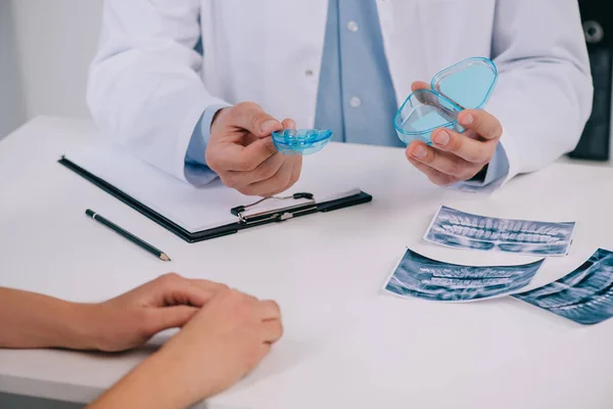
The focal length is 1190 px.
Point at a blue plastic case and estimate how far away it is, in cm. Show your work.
Position in the image: (445, 99)
Endpoints: (397, 133), (494, 64)
Size in pixels = sqrt((494 - 397)^2 + (133 - 64)^2) = 119 px
Real size: about 13.3 cm
Depth = focal length * real size / size in pixels = 1190 * 13.3 / 119 = 133.0 cm
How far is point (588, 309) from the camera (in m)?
1.181
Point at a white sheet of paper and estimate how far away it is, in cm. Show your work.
Position in the image: (198, 197)
Endpoints: (65, 156), (358, 189)
Size in pixels = sqrt((358 - 65)^2 + (189 - 156)^2) = 295 px
Real size: about 35.8 cm
Depth = focal length * real size / size in pixels = 1190 * 35.8 / 295 = 144.4 cm
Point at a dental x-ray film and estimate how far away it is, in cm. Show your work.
Position in the image: (456, 279)
Endpoints: (388, 279), (531, 279)
Size in pixels = 531 - 388 = 143 px
Real size: about 14.8 cm
Depth = focal length * real size / size in pixels = 1190 * 14.8 / 143 = 123.2 cm
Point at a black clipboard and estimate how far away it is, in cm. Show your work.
Position in the image: (236, 212)
Endpoints: (61, 163), (371, 199)
Size in pixels = sqrt((371 - 61)^2 + (199 - 163)^2) = 312 px
Real size: about 35.7 cm
Depth = focal length * real size / size in pixels = 1190 * 35.7 / 312 = 136.2 cm
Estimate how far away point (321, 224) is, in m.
1.358
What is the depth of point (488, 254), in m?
1.292
